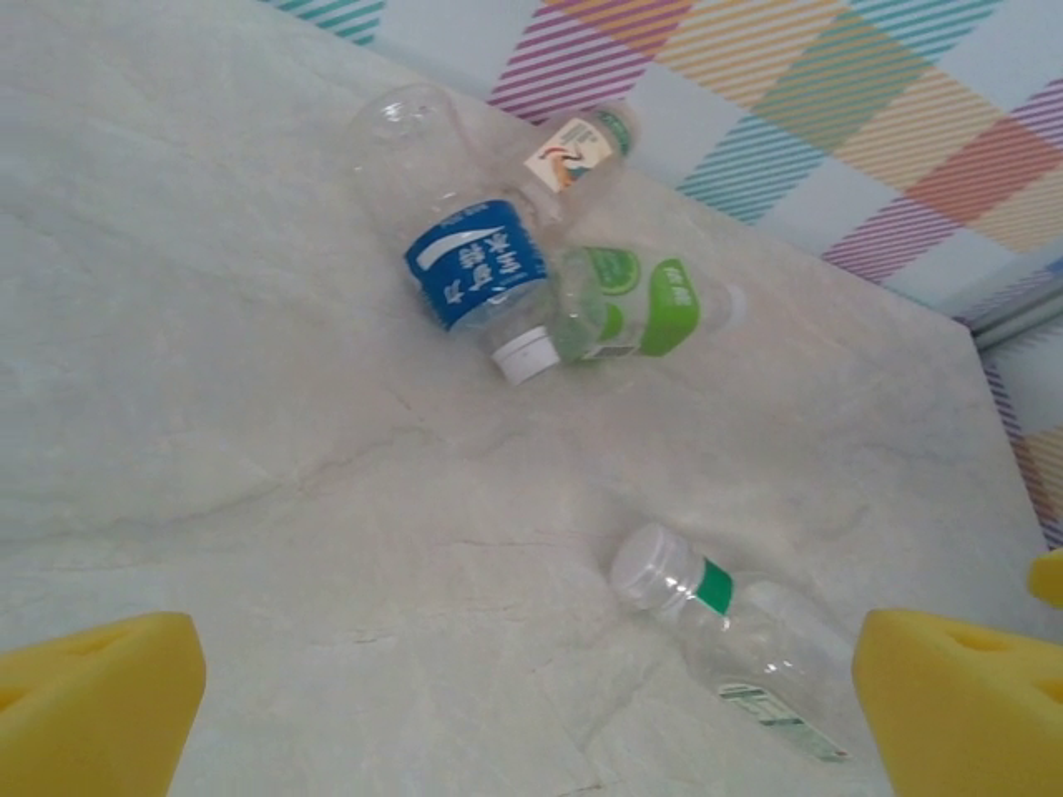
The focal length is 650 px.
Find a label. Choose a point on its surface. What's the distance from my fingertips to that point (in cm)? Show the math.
Where the fingertips would meet: pixel (527, 647), depth: about 9.3 cm
Label: pixel (477, 253), depth: about 32.0 cm
Forward = object depth - fingertip depth = 32.0 - 9.3 = 22.7 cm
Right of the fingertips: about -2.3 cm
Down from the fingertips: about -10.8 cm
Distance = sqrt(forward^2 + right^2 + down^2) = sqrt(22.7^2 + (-2.3)^2 + (-10.8)^2) = 25.2 cm
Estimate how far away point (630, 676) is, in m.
0.32
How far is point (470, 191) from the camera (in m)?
0.33
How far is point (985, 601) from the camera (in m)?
0.49
